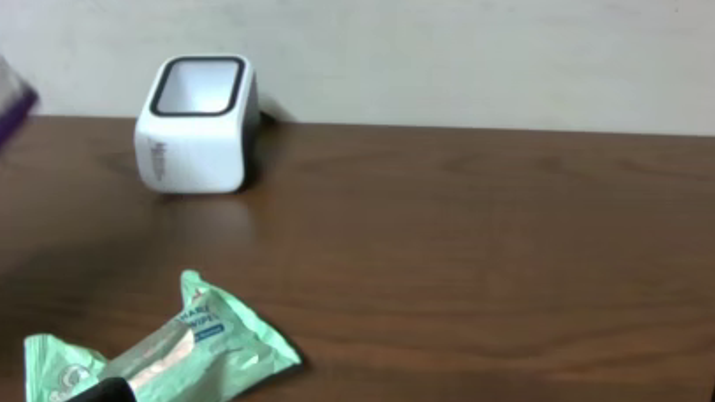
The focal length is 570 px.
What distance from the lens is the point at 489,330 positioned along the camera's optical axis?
1.096 feet

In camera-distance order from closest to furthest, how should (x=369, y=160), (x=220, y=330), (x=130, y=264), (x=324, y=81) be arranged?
(x=220, y=330) → (x=130, y=264) → (x=369, y=160) → (x=324, y=81)

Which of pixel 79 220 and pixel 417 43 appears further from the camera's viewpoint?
pixel 417 43

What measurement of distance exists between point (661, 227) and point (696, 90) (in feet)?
0.689

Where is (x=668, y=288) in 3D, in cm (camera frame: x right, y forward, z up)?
(20.5, 35.6, -5.8)

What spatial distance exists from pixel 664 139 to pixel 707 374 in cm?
33.3

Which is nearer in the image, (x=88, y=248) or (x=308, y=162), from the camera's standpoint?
(x=88, y=248)

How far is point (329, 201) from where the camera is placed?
47.8cm

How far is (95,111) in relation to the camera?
65.5 cm

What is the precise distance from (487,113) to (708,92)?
0.731 ft

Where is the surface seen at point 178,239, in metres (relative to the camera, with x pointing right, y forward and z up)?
(-0.132, 0.439, -0.029)

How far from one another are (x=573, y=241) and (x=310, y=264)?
0.194 m

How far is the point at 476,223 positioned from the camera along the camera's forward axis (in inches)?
17.23

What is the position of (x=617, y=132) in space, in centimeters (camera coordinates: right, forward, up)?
(27.3, 57.5, 7.2)

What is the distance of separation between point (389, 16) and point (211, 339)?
0.380 meters

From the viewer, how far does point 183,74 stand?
51.7 cm

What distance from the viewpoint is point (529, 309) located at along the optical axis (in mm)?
347

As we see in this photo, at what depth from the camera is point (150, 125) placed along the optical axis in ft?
1.547

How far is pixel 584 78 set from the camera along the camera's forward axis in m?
0.555

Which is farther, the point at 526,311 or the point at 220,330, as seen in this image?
the point at 526,311

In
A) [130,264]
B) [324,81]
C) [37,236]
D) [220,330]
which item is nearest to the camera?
[220,330]

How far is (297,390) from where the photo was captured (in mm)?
305

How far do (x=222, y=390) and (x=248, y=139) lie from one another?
0.267 metres
